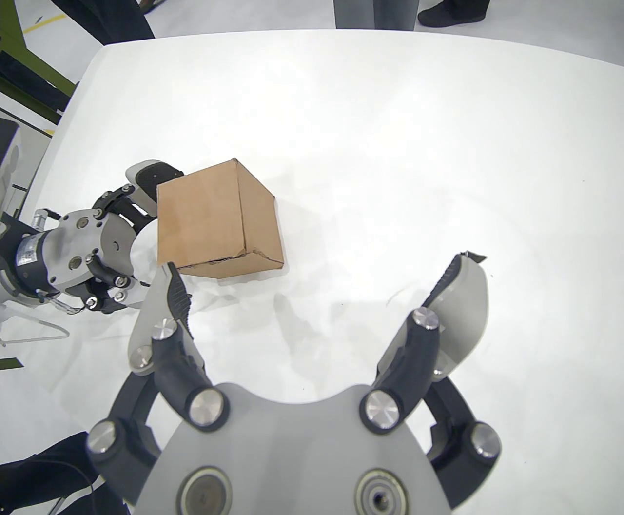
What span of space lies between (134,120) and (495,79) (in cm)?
47.8

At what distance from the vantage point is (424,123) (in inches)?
9.16

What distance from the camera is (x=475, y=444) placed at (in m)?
0.059

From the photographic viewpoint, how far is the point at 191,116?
1.052 feet

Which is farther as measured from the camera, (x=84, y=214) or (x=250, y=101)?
(x=250, y=101)

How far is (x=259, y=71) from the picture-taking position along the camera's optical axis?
0.992ft

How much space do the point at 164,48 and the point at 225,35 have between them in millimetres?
121

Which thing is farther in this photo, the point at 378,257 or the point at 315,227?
the point at 315,227

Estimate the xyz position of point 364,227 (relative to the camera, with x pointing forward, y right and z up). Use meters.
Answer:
(0.231, 0.061, 0.017)

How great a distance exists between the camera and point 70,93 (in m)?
0.476

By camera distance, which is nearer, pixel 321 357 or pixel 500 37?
pixel 321 357

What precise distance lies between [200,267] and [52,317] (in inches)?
13.31

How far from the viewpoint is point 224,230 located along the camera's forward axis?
0.582ft

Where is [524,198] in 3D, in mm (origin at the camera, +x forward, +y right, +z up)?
(196, 201, 41)

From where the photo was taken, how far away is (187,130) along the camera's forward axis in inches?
12.50

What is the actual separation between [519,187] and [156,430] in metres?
0.455

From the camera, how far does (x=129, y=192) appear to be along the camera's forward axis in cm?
20.5

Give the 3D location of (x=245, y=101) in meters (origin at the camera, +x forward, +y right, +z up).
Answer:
(0.299, -0.074, 0.186)

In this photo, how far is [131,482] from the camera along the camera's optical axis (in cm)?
5.2

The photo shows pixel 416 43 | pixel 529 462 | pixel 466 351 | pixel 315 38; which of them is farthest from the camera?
pixel 315 38

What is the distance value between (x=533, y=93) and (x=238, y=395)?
0.345m

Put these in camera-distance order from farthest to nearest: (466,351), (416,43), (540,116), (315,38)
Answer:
1. (315,38)
2. (416,43)
3. (540,116)
4. (466,351)

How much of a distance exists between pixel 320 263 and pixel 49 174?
0.523 meters
